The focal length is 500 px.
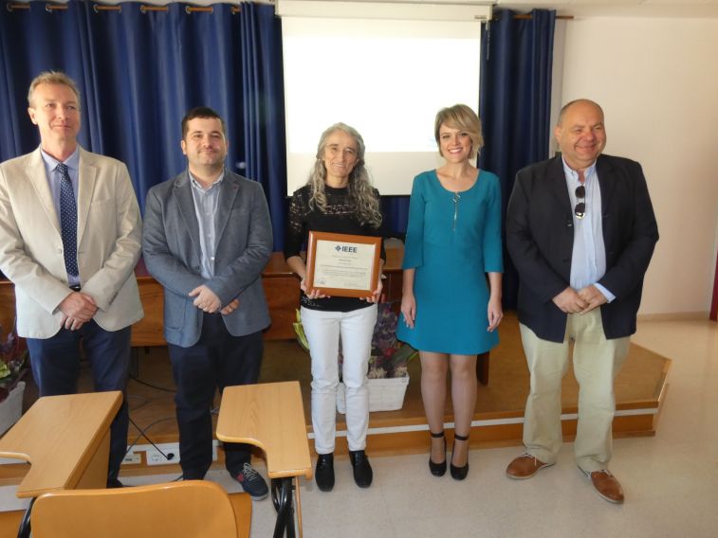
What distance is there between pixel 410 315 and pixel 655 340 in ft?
10.2

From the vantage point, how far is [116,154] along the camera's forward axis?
12.9 ft

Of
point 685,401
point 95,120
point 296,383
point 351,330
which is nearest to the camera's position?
point 296,383

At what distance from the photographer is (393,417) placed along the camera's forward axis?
256 centimetres

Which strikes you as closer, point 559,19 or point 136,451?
point 136,451

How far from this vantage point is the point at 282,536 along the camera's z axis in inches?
50.9

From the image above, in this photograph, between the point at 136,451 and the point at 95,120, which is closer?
the point at 136,451

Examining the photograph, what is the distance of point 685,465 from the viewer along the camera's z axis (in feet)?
8.08

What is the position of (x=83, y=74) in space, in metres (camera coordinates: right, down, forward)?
(-2.09, -1.48, 3.74)

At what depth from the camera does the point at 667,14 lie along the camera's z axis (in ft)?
14.1

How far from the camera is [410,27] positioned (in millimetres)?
4047

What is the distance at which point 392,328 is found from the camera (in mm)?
2709

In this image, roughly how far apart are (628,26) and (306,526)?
4632 millimetres

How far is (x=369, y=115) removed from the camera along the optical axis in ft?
13.7

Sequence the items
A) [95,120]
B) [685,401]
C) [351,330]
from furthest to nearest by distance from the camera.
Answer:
1. [95,120]
2. [685,401]
3. [351,330]

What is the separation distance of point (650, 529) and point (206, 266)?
2.03 metres

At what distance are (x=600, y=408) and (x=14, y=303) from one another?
294 centimetres

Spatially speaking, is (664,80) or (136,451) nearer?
(136,451)

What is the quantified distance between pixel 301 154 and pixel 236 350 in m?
2.42

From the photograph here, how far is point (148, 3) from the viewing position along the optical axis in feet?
12.3

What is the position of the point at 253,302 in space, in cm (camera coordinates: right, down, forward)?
(-43, 14, 203)

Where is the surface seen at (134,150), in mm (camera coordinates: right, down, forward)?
(-1794, -949, 3940)

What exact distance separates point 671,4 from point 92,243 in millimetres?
4540
